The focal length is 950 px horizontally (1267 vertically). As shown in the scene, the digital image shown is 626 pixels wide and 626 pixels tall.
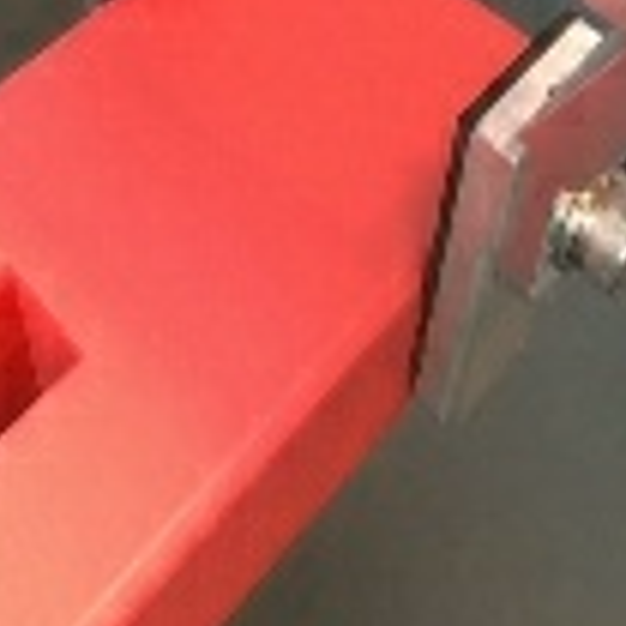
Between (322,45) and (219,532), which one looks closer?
(219,532)

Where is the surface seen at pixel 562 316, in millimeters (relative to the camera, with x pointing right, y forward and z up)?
(69, 270, -1)

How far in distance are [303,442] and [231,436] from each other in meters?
0.01

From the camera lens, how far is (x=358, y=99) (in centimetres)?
15.1

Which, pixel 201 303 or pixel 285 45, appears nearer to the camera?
pixel 201 303

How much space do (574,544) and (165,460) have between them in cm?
14.9

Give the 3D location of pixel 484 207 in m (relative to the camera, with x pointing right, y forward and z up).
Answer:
(0.021, 0.118, 0.010)

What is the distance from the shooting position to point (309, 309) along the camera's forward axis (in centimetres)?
12.9

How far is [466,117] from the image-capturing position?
118mm

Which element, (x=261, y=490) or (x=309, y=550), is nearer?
(x=261, y=490)

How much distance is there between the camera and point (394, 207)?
139mm

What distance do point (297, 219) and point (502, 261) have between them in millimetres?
30

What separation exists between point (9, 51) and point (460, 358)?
0.607ft

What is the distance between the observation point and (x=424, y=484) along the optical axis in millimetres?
243

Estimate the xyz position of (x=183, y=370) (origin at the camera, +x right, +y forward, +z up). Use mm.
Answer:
(-17, 122, -6)

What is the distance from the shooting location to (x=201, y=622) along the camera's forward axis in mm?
124

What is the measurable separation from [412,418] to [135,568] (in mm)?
150

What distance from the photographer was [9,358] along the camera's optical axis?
135 mm

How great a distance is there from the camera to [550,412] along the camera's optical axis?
0.26 meters

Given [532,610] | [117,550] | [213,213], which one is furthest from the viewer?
[532,610]

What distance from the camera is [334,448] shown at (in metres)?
0.14

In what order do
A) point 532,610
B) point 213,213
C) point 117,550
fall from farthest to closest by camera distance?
point 532,610
point 213,213
point 117,550
